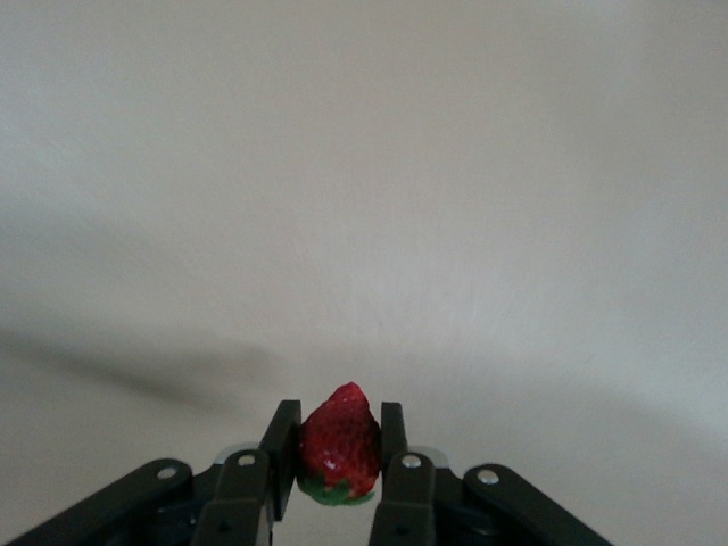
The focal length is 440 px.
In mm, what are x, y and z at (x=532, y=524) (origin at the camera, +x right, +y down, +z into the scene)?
(35, 52, 93)

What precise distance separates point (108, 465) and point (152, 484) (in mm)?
147

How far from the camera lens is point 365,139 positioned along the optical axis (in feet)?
0.839

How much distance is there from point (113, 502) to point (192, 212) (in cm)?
16.0

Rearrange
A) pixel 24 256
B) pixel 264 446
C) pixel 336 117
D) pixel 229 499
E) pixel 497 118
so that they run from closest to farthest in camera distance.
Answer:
1. pixel 229 499
2. pixel 264 446
3. pixel 24 256
4. pixel 336 117
5. pixel 497 118

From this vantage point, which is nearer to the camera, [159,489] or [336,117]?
[159,489]

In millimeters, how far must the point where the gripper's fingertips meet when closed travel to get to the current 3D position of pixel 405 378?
108

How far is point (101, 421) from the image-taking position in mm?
219

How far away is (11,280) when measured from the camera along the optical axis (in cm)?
20.7

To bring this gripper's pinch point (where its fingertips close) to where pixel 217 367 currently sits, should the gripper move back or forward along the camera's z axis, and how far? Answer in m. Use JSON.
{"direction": "forward", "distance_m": 0.070}

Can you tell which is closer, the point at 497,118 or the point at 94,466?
the point at 94,466

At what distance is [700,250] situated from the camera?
0.343 meters

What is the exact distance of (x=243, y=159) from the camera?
236 millimetres

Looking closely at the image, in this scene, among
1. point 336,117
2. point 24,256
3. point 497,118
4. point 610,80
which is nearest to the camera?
point 24,256

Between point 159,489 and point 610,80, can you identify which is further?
point 610,80

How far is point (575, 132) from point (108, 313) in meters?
0.309

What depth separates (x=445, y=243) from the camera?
27.3 centimetres

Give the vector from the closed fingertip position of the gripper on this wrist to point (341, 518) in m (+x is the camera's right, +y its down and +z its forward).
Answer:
(-0.005, 0.078, 0.092)

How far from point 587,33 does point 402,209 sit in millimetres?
189

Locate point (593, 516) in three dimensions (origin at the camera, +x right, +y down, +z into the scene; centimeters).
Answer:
(16.3, 17.3, 31.5)

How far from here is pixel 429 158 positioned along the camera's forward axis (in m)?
0.268

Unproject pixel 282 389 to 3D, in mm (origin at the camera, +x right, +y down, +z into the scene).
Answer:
(-47, 62, 245)

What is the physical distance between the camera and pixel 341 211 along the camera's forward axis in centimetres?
25.2

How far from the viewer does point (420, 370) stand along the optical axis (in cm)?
26.9

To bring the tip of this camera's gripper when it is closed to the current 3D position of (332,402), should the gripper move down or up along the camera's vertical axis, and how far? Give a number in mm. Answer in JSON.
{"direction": "up", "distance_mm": 20}

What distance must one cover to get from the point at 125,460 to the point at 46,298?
0.090 metres

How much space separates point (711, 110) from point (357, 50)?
0.947ft
